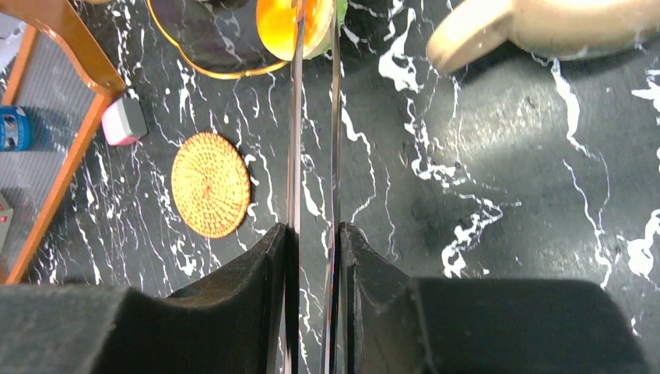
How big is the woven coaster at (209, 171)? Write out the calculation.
Actual span ≈ 10.7 cm
Edge pixels: (210, 132), (210, 237)
Span in pixels = 237 − 132 = 105 px
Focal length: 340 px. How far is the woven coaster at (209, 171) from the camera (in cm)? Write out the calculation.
Distance from the camera = focal length × actual span ÷ span in pixels = 340 × 10.7 ÷ 105 = 34.6 cm
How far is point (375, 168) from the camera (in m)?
0.266
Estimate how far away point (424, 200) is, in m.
0.251
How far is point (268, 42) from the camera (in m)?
0.225
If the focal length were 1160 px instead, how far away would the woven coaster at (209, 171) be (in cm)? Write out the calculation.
Distance from the camera = focal length × actual span ÷ span in pixels = 1160 × 10.7 ÷ 105 = 118.2 cm
